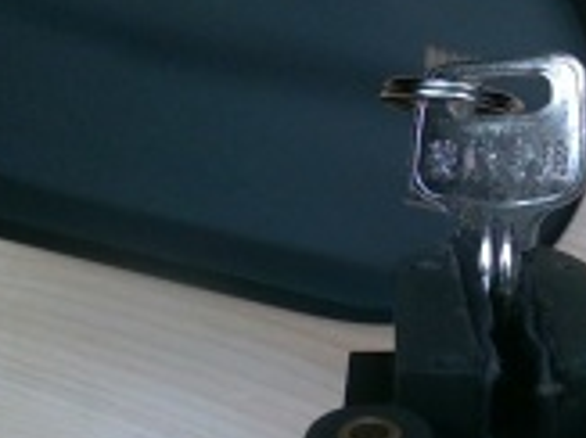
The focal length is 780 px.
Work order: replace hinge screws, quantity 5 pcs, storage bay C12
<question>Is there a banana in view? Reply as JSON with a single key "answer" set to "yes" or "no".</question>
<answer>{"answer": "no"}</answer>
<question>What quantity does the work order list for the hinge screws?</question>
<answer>5 pcs</answer>
<question>Give me the depth of the spot at pixel <426, 87>. Round it.</question>
<answer>0.10 m</answer>
<question>Distance from camera to the key seen at <497, 163>: does it exceed 0.25 m? Return a boolean.</question>
<answer>False</answer>
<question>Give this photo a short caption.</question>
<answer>Silver key held in a black gripper</answer>
<question>Compute the norm of the vector from the spot at pixel <523, 95> to the spot at pixel <242, 59>. Round it.</question>
<answer>0.21 m</answer>
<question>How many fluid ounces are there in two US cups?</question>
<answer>There are 16 US fluid ounces in two US cups.</answer>
<question>Determine whether the spot at pixel <249, 332> or the spot at pixel <551, 131> is closer to the camera.</question>
<answer>The spot at pixel <551, 131></answer>
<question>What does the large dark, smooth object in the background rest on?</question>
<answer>A pale wood-grain surface</answer>
